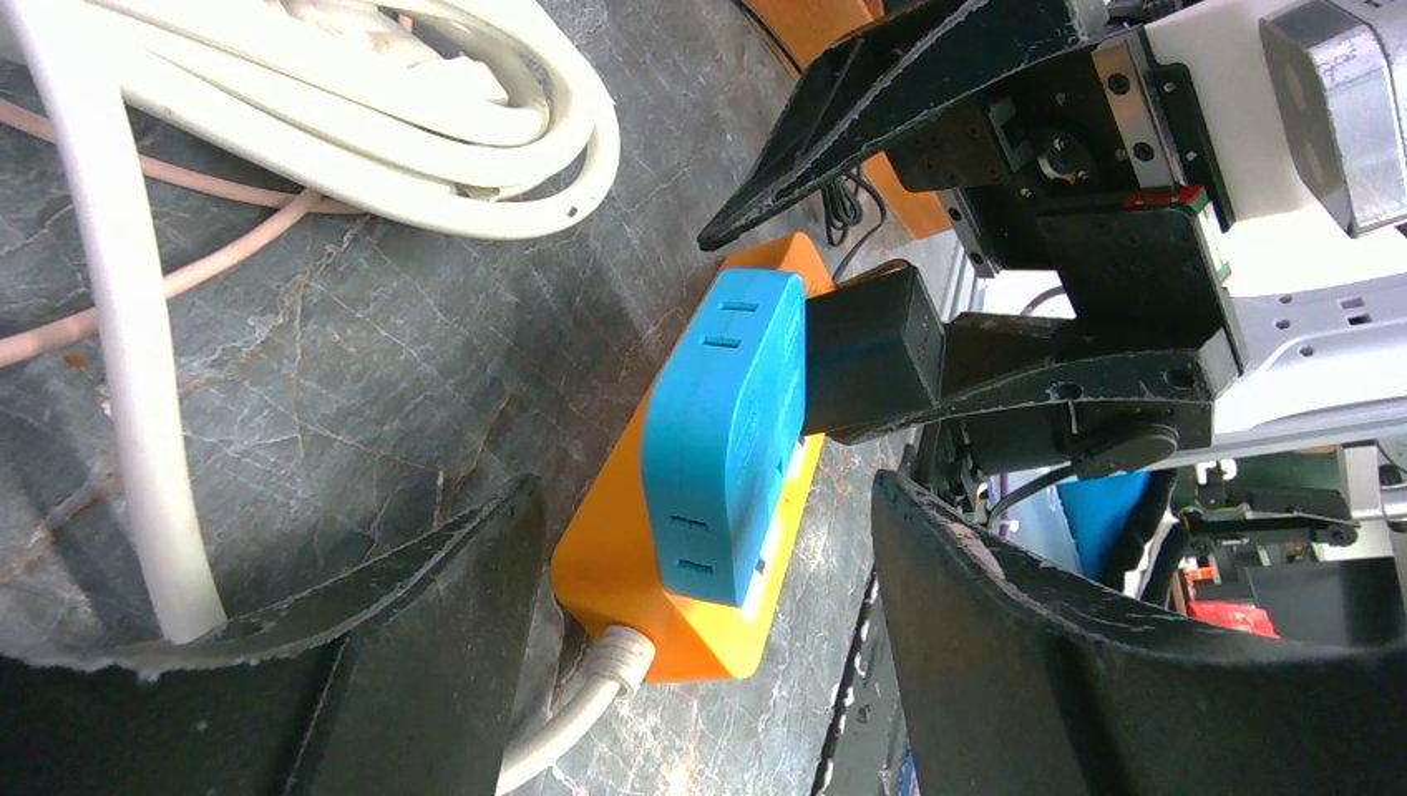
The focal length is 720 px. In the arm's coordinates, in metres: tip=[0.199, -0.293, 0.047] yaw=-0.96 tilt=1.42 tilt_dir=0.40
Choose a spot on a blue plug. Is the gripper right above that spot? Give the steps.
Blue plug: at (722, 431)
Going straight down, the gripper lands at: (630, 507)
Error right in the picture ≈ -0.022 m (as if seen from straight overhead; perspective puts the point's pixel right of the landing spot)
Error up in the picture ≈ 0.001 m
Picture right, in the arm's axes = (cos(yaw), sin(yaw)) = (cos(-0.96), sin(-0.96)) = (0.574, -0.819)
Picture up, in the arm's axes = (-sin(yaw), cos(yaw)) = (0.819, 0.574)
Move = error right × picture right + error up × picture up = -0.022 × (0.574, -0.819) + 0.001 × (0.819, 0.574) = (-0.012, 0.019) m
Target = tip + move = (0.199, -0.293) + (-0.012, 0.019) = (0.187, -0.274) m
Length of the move = √((-0.012)² + 0.019²) = 0.022 m
Lined up (within 0.02 m)? 0.022 ≥ 0.02, so no
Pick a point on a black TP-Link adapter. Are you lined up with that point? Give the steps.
Black TP-Link adapter: at (871, 349)
Going straight down, the gripper lands at: (630, 507)
Error right in the picture ≈ 0.030 m
Error up in the picture ≈ 0.038 m
Picture right, in the arm's axes = (cos(yaw), sin(yaw)) = (cos(-0.96), sin(-0.96)) = (0.574, -0.819)
Picture up, in the arm's axes = (-sin(yaw), cos(yaw)) = (0.819, 0.574)
Move = error right × picture right + error up × picture up = 0.030 × (0.574, -0.819) + 0.038 × (0.819, 0.574) = (0.048, -0.003) m
Target = tip + move = (0.199, -0.293) + (0.048, -0.003) = (0.247, -0.296) m
Length of the move = √(0.048² + (-0.003)²) = 0.048 m
Lined up (within 0.02 m)? 0.048 ≥ 0.02, so no
